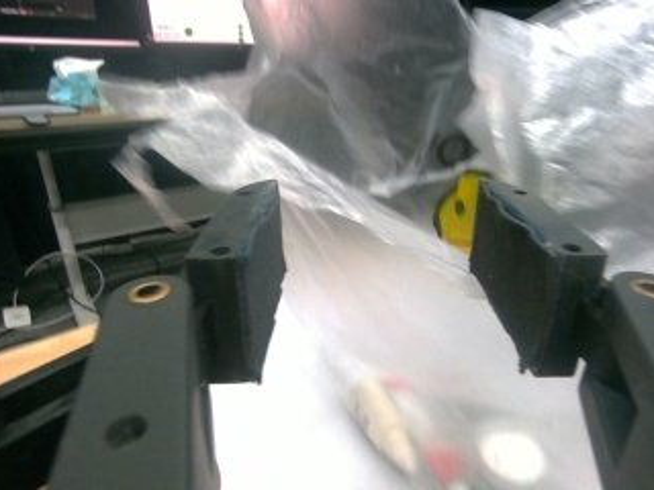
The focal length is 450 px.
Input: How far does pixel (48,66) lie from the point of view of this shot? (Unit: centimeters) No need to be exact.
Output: 137 cm or so.
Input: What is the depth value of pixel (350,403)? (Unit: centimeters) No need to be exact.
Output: About 37 cm from the camera.
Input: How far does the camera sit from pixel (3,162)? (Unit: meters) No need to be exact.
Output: 1.47 m.
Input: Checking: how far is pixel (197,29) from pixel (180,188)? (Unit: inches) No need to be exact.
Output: I get 23 in.
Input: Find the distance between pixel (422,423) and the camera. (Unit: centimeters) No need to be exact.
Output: It's roughly 36 cm from the lens.
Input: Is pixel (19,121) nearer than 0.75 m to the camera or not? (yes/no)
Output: No
